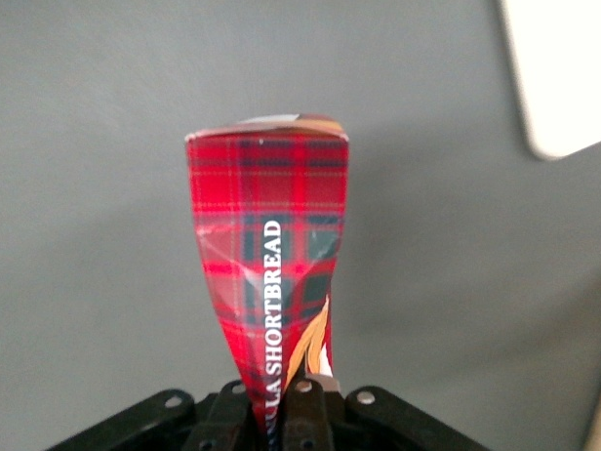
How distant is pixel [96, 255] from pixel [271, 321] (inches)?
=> My estimate is 13.4 inches.
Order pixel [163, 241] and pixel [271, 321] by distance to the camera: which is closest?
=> That's pixel [271, 321].
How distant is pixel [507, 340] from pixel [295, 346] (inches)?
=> I get 17.4 inches.
